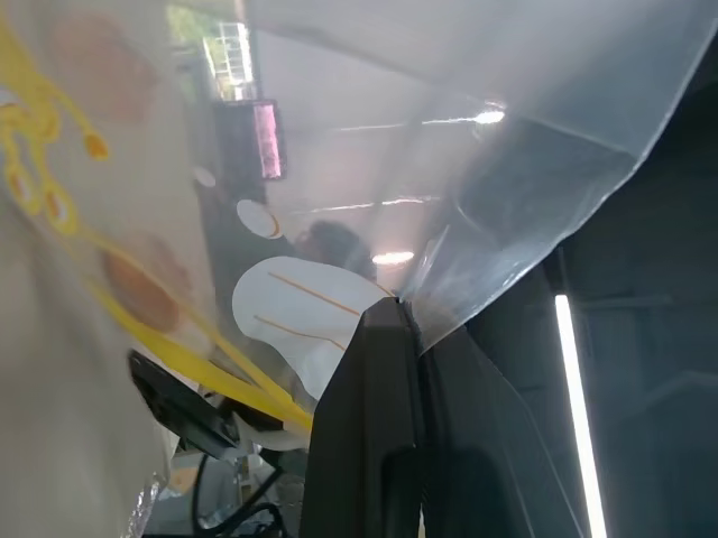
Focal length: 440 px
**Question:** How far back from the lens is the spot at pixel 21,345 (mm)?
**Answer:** 164

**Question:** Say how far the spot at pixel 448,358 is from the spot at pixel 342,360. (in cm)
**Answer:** 1.9

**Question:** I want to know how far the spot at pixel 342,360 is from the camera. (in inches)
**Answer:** 3.1

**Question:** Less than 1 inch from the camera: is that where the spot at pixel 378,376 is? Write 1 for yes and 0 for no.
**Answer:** 0

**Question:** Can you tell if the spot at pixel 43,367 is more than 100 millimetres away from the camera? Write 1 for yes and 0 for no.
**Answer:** 1

